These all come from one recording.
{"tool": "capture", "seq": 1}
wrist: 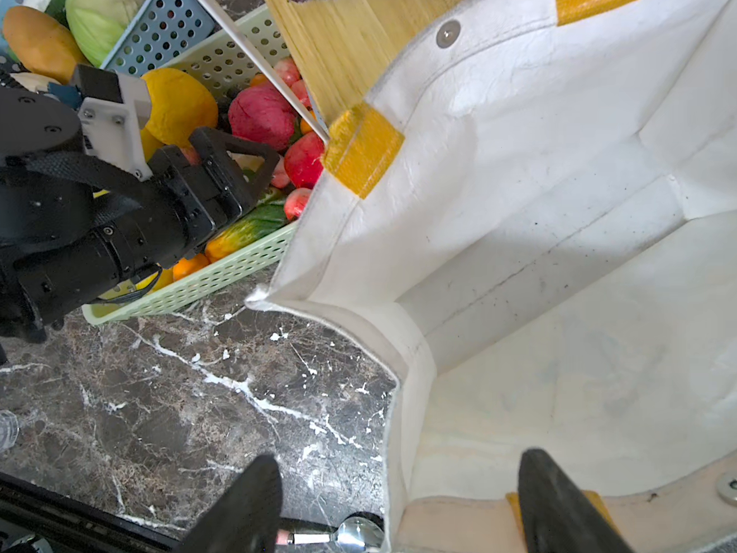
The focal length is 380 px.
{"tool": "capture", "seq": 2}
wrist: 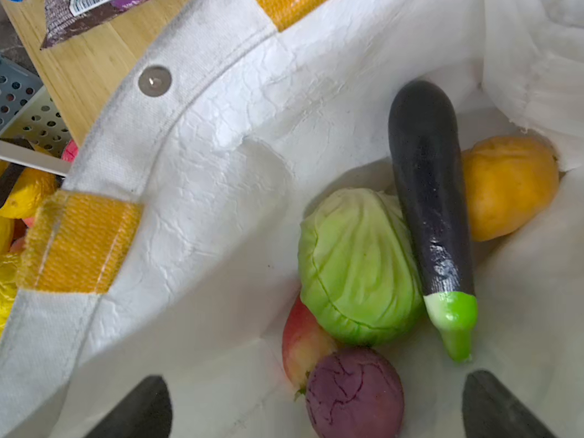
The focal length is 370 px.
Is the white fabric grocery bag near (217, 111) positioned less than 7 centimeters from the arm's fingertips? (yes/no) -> no
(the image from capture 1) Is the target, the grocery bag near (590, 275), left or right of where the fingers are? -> right
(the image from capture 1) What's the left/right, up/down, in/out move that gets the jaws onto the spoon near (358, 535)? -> left: 3.7 centimeters, then down: 28.6 centimeters, then forward: 14.1 centimeters
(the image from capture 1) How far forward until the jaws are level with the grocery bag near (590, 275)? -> 23.4 centimeters
